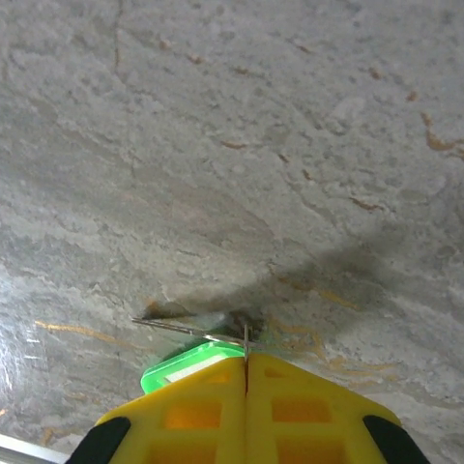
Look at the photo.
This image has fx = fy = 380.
- how far is the green tag at x=182, y=366 away from the gripper tips
Reply in plain English.
- Straight-line range from the fingertips to the green tag at x=182, y=366: 0.033 m.
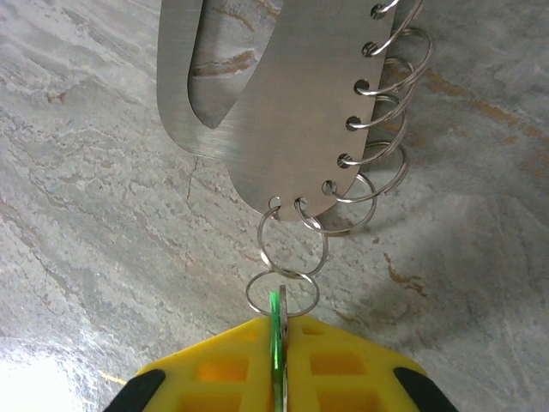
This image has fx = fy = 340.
- how far is the bright green tag at x=274, y=323 away from the gripper tips
Reply in plain English.
- Straight-line range from the fingertips to the bright green tag at x=274, y=323: 0.016 m.
